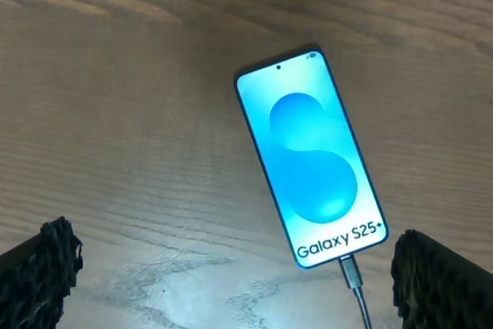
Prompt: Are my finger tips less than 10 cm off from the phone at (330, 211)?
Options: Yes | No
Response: No

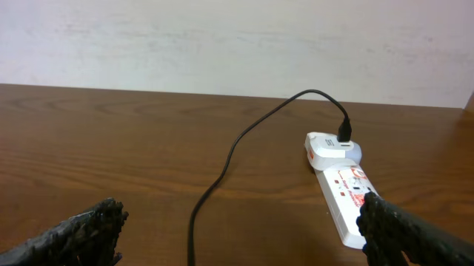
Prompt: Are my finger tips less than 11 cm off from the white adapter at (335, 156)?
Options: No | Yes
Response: No

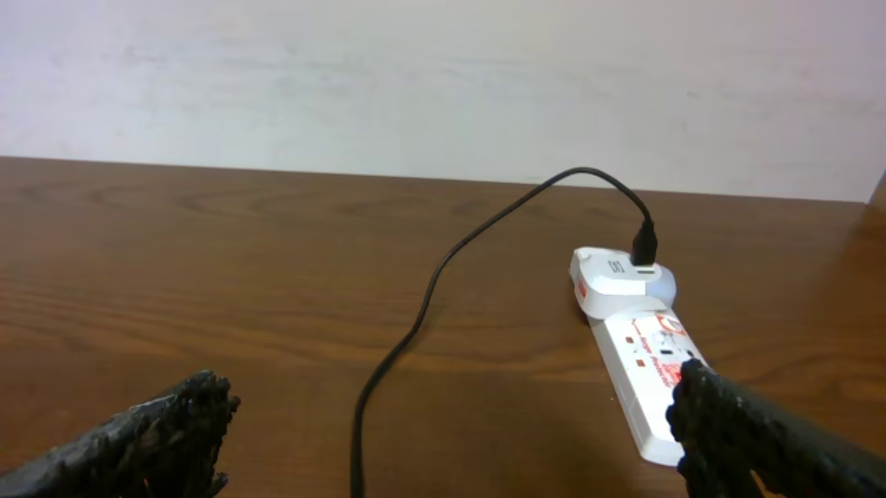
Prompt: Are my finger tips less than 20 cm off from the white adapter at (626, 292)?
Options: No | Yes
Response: No

